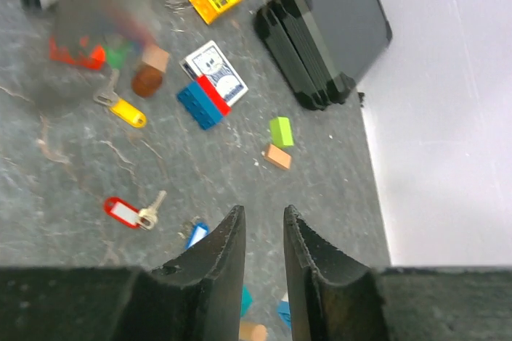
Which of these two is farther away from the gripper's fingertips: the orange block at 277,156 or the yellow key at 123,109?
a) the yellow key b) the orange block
b) the orange block
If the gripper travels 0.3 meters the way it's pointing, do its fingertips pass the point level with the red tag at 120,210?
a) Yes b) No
a) Yes
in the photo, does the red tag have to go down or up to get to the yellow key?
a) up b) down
a) up
